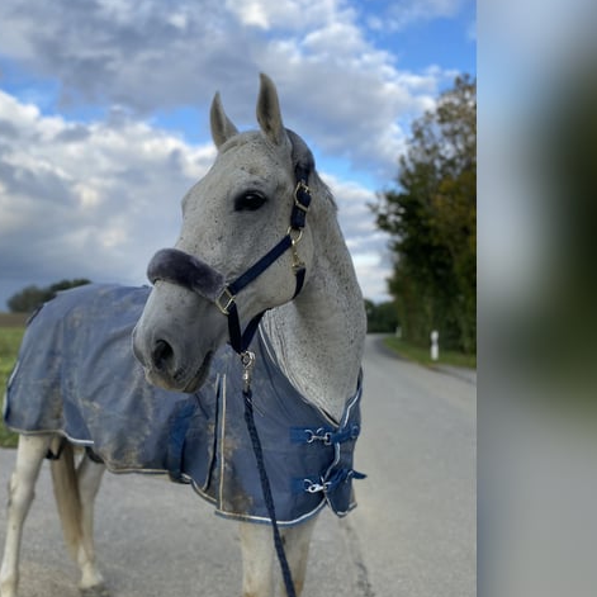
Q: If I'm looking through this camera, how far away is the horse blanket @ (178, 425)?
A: Seen from the camera, the horse blanket @ (178, 425) lies at a depth of 2.315m.
